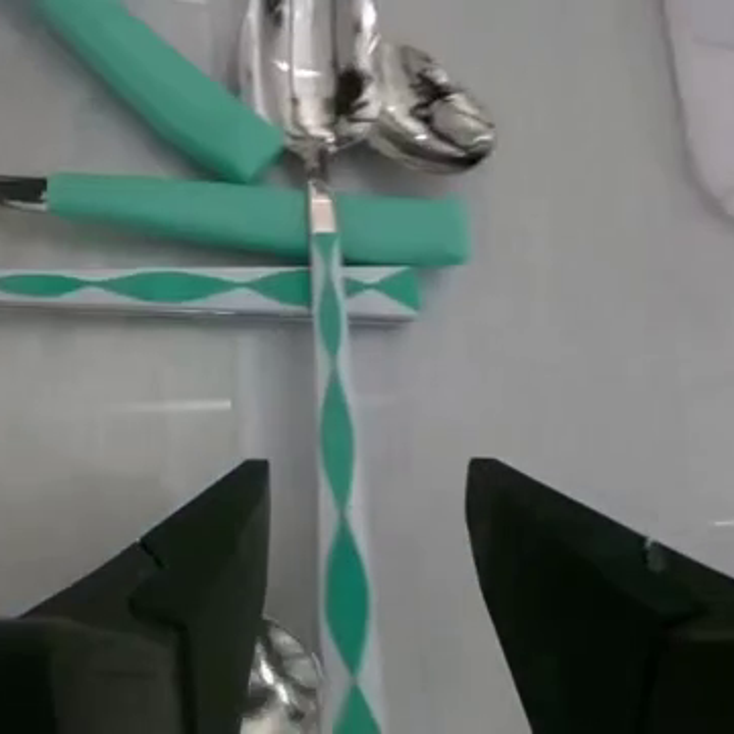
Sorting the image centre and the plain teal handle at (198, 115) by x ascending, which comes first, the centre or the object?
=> the object
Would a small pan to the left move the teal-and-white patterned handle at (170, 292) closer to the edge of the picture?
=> no
